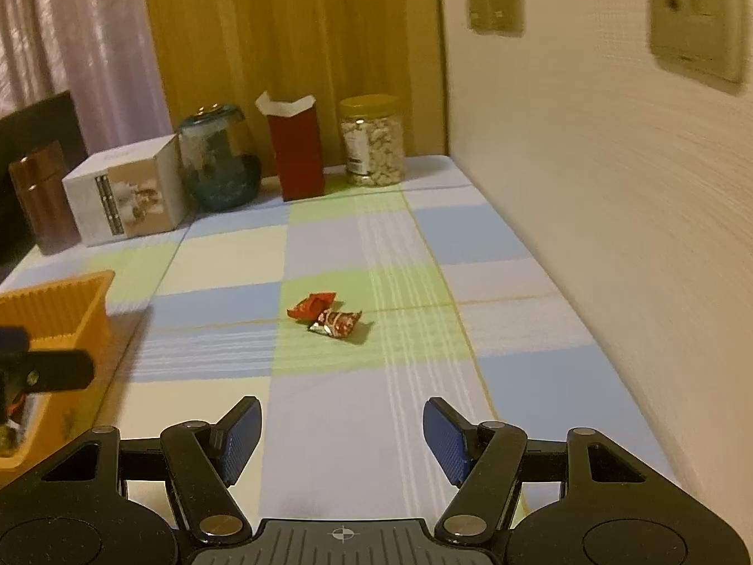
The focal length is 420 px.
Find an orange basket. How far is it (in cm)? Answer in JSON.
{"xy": [63, 313], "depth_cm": 43.4}
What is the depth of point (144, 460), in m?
0.08
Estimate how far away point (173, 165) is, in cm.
63.3
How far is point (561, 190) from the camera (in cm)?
36.8
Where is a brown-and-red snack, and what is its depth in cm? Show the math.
Location: (308, 310)
Endpoints: (295, 319), (333, 292)
Apparent size = √((333 − 295)² + (319 − 292)²) = 47 px
Physical size ≈ 4.8 cm
Distance from the camera = focal length × physical size ÷ apparent size = 420 × 4.8 ÷ 47 = 42.9 cm
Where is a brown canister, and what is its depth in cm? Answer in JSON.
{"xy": [38, 172], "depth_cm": 56.9}
